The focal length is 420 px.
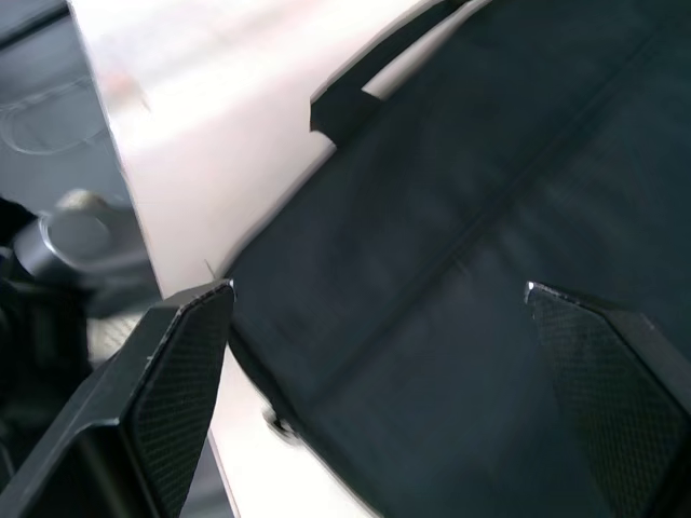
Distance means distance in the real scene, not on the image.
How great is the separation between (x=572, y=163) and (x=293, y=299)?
0.468 feet

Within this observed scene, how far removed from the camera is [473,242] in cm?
19.1

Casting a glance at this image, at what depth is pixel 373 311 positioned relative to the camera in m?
0.190

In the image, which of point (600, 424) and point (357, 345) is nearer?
point (600, 424)

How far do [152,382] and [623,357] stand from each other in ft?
0.244

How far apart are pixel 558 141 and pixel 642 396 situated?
16.1 cm

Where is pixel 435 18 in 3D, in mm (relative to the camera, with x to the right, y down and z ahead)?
(51, -135, 238)

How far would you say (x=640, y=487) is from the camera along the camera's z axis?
0.213 feet

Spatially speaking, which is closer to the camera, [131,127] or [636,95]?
[636,95]

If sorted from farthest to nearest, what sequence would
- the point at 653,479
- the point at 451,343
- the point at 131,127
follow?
1. the point at 131,127
2. the point at 451,343
3. the point at 653,479

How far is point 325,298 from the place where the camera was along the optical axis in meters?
0.196

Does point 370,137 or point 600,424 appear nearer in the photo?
point 600,424

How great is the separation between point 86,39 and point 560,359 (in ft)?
1.430

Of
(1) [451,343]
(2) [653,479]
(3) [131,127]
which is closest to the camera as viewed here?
(2) [653,479]

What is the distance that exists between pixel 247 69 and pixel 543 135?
21.5 cm

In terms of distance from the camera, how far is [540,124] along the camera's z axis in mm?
201

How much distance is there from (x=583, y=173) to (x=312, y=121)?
0.135 meters

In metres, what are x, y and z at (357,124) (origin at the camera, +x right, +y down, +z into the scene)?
(0.006, -0.071, 0.227)

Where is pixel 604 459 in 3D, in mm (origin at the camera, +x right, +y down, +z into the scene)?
(45, 35, 73)

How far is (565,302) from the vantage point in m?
0.086

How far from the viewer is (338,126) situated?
22.8 centimetres

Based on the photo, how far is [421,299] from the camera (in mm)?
187

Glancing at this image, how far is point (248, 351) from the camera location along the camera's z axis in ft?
0.643
